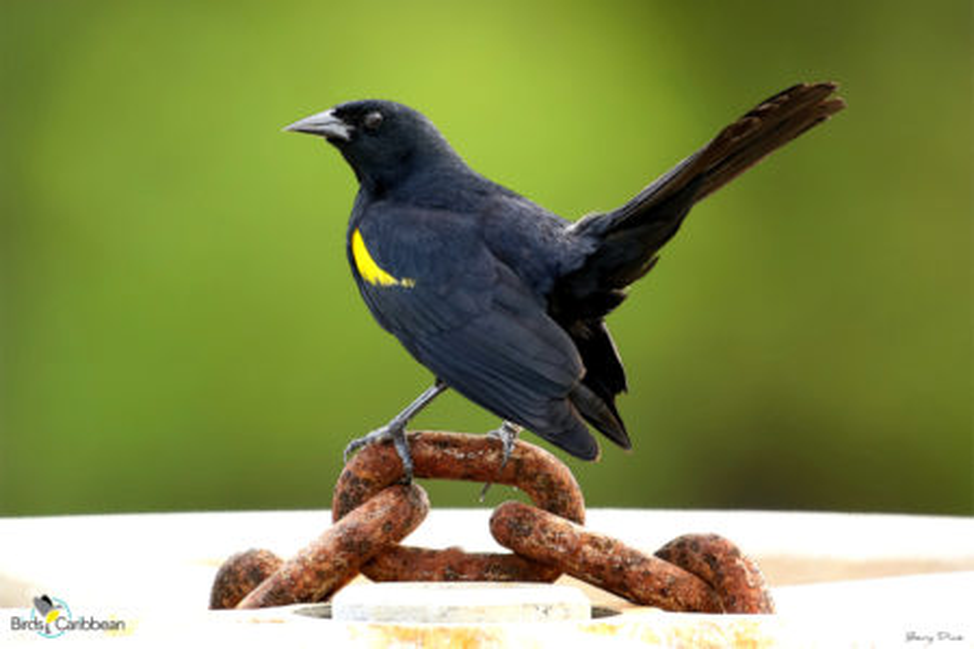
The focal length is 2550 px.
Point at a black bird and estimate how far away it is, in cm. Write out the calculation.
Location: (516, 265)
Opposite edges: (364, 299), (840, 109)
Apparent span = √((840 − 364)² + (299 − 109)²) = 513 px
Real span ≈ 18.1 cm
Depth = focal length × real span / apparent span = 2550 × 18.1 / 513 = 90.0 cm
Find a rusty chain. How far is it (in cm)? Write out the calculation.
Location: (509, 524)
Opposite edges: (237, 554), (756, 567)
Apparent span = √((756 − 237)² + (567 − 554)²) = 519 px
Real span ≈ 14.2 cm
Depth = focal length × real span / apparent span = 2550 × 14.2 / 519 = 69.8 cm
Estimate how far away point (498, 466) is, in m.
0.718
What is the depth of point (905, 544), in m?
0.801
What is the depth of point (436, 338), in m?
0.886
